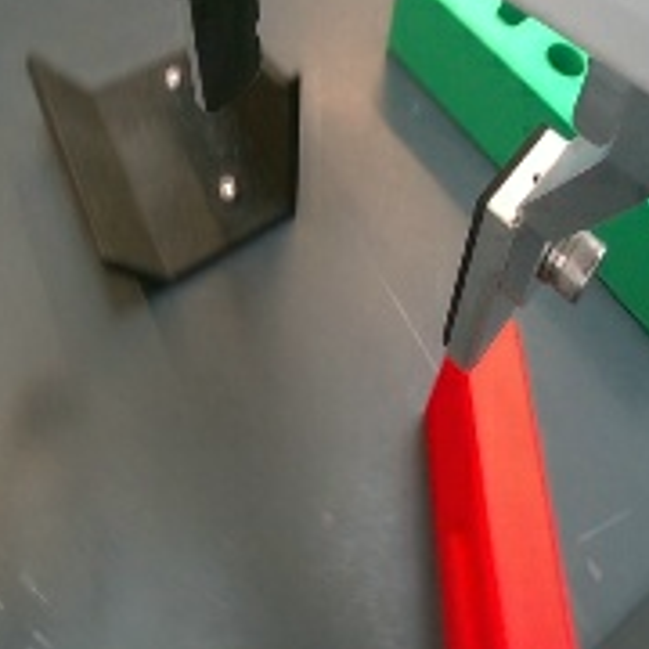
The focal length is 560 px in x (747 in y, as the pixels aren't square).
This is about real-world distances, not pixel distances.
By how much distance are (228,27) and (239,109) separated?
15.4cm

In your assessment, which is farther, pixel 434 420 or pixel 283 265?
pixel 283 265

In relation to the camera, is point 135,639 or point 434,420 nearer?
point 135,639

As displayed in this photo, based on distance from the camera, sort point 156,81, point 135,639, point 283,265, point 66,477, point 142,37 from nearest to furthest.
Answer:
point 135,639, point 66,477, point 283,265, point 156,81, point 142,37

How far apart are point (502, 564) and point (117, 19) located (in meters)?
0.344

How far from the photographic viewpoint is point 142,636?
8.87 inches

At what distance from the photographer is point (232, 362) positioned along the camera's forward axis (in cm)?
27.6

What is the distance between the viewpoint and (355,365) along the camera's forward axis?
280mm

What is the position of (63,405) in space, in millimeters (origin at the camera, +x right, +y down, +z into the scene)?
(-123, 29, 261)

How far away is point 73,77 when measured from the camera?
0.345m

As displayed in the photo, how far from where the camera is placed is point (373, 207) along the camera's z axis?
32.0cm

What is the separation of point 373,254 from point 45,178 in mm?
188

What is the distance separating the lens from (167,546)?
24.0 cm

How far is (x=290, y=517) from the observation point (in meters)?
0.248

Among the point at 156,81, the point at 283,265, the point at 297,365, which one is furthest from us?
the point at 156,81

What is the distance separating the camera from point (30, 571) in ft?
0.760

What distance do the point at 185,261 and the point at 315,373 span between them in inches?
3.17

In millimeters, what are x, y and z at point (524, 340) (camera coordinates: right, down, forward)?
(103, 6, 292)

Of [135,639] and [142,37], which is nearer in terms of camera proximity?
[135,639]

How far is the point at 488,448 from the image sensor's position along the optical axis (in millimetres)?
199

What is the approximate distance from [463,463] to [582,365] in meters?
0.112

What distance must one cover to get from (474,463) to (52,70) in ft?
0.896

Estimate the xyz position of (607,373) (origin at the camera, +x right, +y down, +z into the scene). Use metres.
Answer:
(0.144, 0.018, 0.288)
